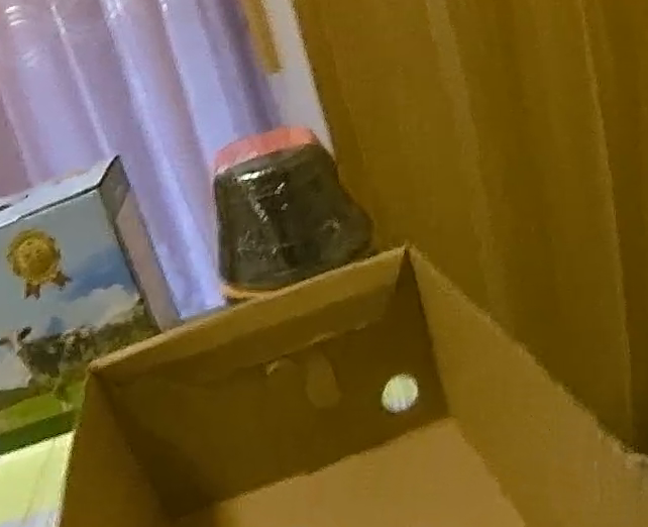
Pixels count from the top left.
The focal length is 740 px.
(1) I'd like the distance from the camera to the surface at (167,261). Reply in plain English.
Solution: Maybe 159.4 cm.
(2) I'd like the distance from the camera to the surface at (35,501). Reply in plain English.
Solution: Maybe 56.2 cm.
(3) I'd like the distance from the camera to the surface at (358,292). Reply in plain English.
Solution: Maybe 46.4 cm.
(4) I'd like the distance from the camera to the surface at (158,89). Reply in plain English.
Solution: Maybe 149.3 cm.
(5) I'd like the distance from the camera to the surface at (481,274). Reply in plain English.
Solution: Maybe 84.7 cm.
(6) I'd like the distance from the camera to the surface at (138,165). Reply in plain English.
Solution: Maybe 154.1 cm.
